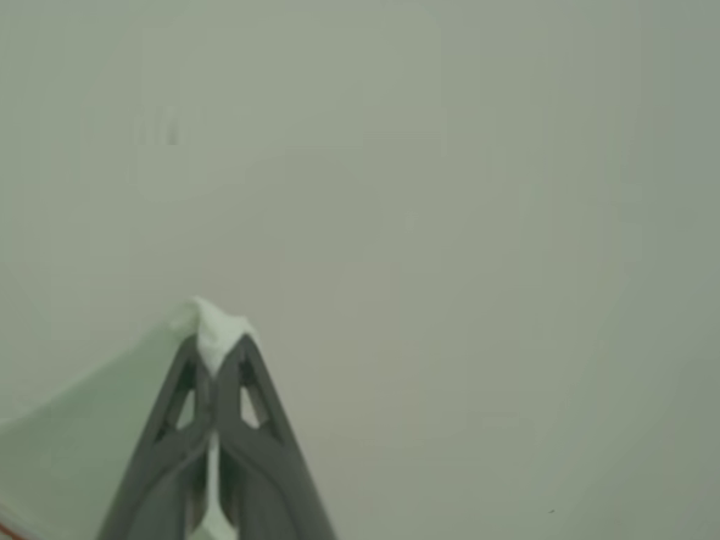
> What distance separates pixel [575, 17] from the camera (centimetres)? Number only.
59.2
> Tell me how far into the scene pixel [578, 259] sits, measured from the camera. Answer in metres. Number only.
0.651
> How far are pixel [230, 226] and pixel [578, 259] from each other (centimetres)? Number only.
36.0
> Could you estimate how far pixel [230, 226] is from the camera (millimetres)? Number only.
473
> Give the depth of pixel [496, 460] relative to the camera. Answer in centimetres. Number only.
66.1
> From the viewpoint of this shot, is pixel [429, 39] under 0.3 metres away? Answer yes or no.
No
